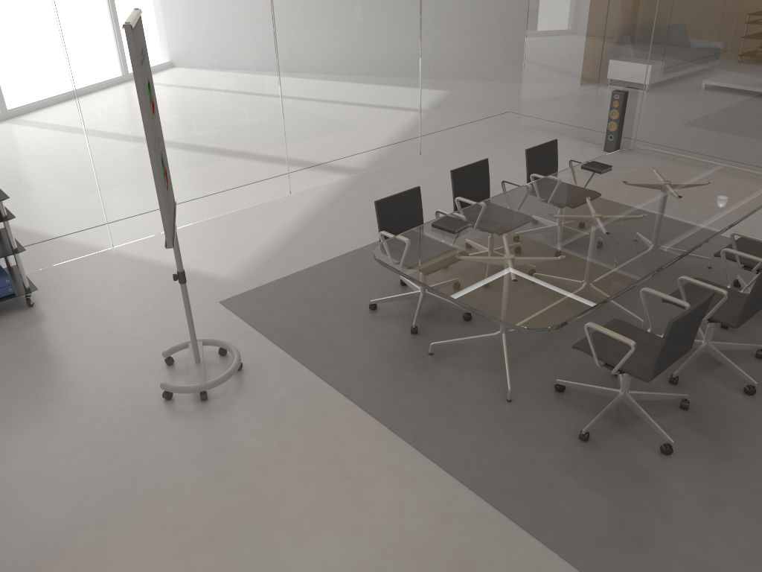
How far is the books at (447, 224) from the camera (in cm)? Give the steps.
Edges: (434, 220), (465, 228)
Physical span ≈ 21.1 cm
Apparent span = √((465 - 434)² + (228 - 220)²) = 32 px
Focal length ≈ 660 px
Distance from the camera = focal length × physical span / apparent span = 660 × 21.1 / 32 = 435.2 cm
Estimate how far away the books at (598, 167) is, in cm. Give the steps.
Edges: (582, 163), (610, 171)
Physical span ≈ 22.9 cm
Apparent span = √((610 - 582)² + (171 - 163)²) = 29 px
Distance from the camera = focal length × physical span / apparent span = 660 × 22.9 / 29 = 521.2 cm
